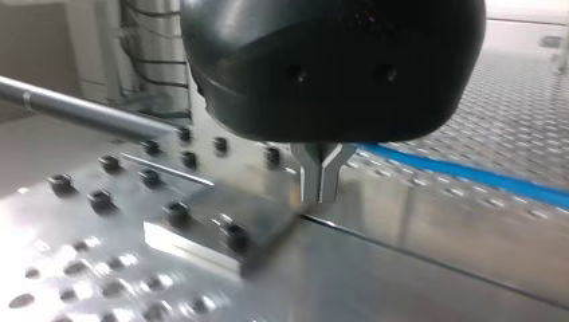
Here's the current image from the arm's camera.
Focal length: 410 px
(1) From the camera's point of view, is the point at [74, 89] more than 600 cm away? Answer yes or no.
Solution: no
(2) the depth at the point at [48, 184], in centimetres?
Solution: about 20.7 cm
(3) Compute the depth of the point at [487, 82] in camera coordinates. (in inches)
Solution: about 19.4 in
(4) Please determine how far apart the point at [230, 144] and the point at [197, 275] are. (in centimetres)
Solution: about 13.2 cm
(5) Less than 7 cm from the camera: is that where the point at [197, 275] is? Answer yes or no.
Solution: no
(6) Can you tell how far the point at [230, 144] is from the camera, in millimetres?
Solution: about 270 mm
